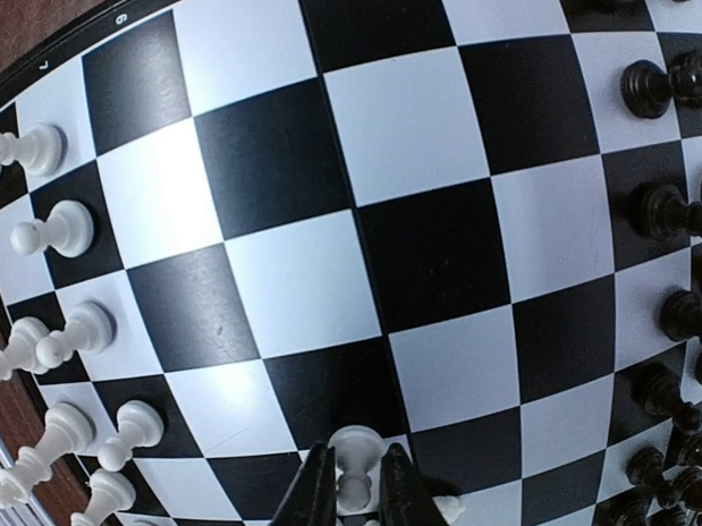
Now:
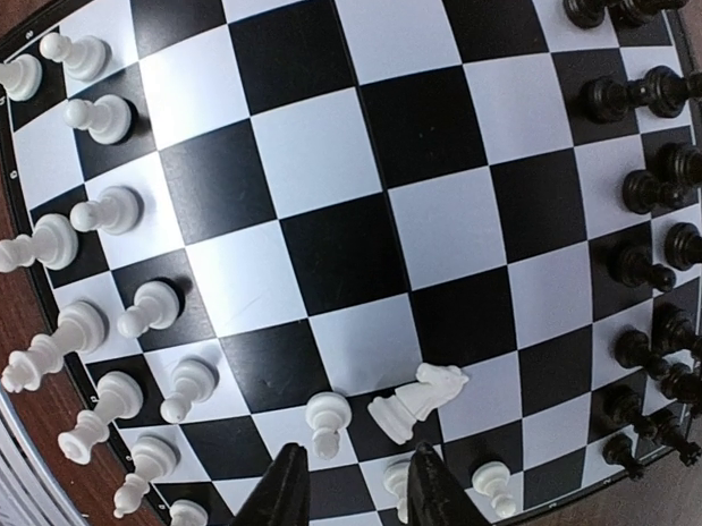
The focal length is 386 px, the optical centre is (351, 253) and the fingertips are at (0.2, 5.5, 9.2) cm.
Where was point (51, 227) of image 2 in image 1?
[26, 336]
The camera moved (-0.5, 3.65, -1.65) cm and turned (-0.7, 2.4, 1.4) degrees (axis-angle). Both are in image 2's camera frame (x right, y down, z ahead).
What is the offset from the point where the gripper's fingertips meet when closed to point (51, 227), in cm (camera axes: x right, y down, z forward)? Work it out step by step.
In image 1: (26, 336)
Lens distortion: too large to triangulate
Estimated depth ≈ 10.2 cm
Right of the camera ≈ -10.1 cm
Down from the camera ≈ -0.9 cm
From the fingertips = (right, down, depth) - fingertips = (-10.1, -0.9, 10.2) - (0.2, 5.5, 9.2) = (-10.3, -6.4, 1.0) cm
Between the fingers? no
